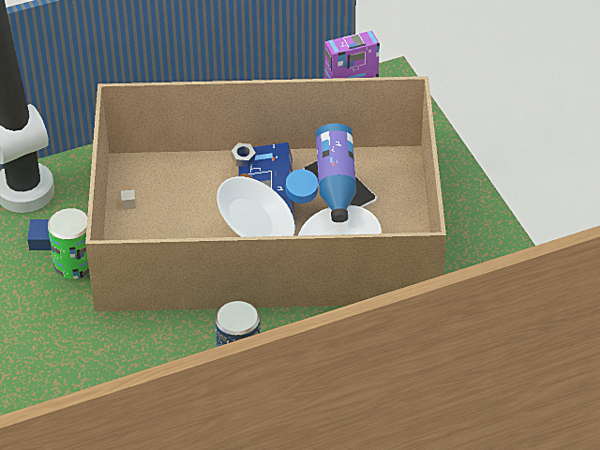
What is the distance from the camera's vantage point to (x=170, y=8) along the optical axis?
366.7 centimetres

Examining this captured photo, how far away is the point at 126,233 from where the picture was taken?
330.3 centimetres

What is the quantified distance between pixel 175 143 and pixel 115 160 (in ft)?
0.38

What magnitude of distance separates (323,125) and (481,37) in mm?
1550

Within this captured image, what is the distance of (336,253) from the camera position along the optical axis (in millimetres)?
3088

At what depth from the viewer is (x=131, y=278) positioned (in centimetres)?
312.0

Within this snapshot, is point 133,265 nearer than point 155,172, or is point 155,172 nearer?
point 133,265

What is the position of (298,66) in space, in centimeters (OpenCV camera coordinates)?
(-0.3, -33.8, 391.3)

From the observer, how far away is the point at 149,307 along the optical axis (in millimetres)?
3174

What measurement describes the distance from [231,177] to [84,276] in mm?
352

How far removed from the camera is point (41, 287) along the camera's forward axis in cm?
321.8

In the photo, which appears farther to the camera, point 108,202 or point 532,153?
point 532,153

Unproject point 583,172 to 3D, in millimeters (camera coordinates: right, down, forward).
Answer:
(695, -130, 4507)

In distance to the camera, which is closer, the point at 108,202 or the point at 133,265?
the point at 133,265

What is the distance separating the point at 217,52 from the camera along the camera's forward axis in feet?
12.45

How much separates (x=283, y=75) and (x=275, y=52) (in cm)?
7.4

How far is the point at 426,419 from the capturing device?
9.040ft
